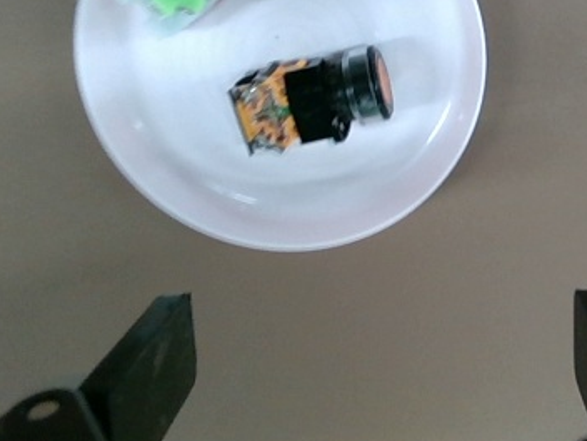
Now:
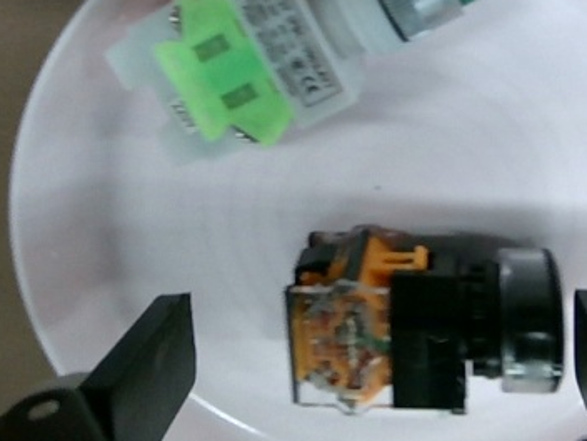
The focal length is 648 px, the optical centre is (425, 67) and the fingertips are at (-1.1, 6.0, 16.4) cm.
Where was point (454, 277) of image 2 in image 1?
[317, 66]
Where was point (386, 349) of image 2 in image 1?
[288, 111]
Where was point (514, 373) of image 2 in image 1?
[359, 107]
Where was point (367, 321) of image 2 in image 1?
[275, 98]
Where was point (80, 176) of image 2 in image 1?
[114, 61]
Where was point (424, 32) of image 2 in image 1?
out of view
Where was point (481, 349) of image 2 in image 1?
[338, 100]
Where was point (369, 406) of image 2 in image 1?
[290, 147]
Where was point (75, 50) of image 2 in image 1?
out of view
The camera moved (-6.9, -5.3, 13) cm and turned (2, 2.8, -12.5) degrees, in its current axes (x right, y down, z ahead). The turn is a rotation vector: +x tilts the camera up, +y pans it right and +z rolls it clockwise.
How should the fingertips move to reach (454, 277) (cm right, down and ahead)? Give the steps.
Same point in image 1: (317, 66)
Lens distortion: small
Without the rotation = (317, 66) rotated by (-2, -2.8, 12.5) degrees = (285, 62)
Parallax in y = 62 - 277 = -215 px
Pixels from centre = 62 - 67 = -5 px
Depth = (focal length * move down - pixels from centre * move ahead) / parallax = (648 * (-5.3) - (-5) * 13) / (-215) = (-3434.4 - (-65)) / (-215) = -3369.4 / (-215) = 15.7 cm
Right of the camera = (x - centre x) * depth / focal length = (454 - 425) * 15.7 / 648 = 0.7 cm
Down from the camera = (y - centre y) * depth / focal length = (277 - 67) * 15.7 / 648 = 5.1 cm
From the fingertips = (right, down, depth) - fingertips = (0.7, 5.1, 15.7) - (-1.1, 6.0, 16.4) = (1.8, -0.9, -0.7) cm
Between the fingers? yes
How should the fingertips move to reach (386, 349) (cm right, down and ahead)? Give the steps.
Same point in image 1: (288, 111)
Lens distortion: small
Without the rotation = (288, 111) rotated by (-2, -2.8, 12.5) degrees = (246, 100)
Parallax in y = 100 - 349 = -249 px
Pixels from centre = 100 - 67 = 33 px
Depth = (focal length * move down - pixels from centre * move ahead) / parallax = (648 * (-5.3) - 33 * 13) / (-249) = (-3434.4 - 429) / (-249) = -3863.4 / (-249) = 15.5 cm
Right of the camera = (x - centre x) * depth / focal length = (386 - 425) * 15.5 / 648 = -0.9 cm
Down from the camera = (y - centre y) * depth / focal length = (349 - 67) * 15.5 / 648 = 6.7 cm
From the fingertips = (right, down, depth) - fingertips = (-0.9, 6.7, 15.5) - (-1.1, 6.0, 16.4) = (0.2, 0.7, -0.9) cm
Between the fingers? yes
